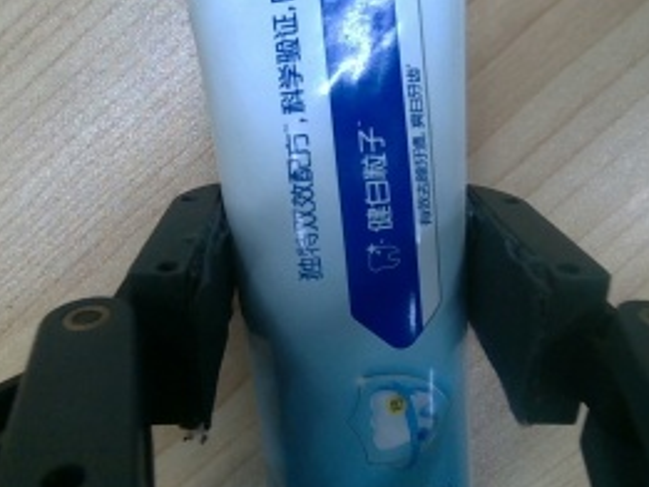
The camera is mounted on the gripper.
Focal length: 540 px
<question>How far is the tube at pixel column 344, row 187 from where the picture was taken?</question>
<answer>roughly 7.1 cm</answer>
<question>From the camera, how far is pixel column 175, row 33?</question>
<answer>roughly 10.0 cm</answer>
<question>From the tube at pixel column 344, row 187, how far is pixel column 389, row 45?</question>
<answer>roughly 1.9 cm</answer>
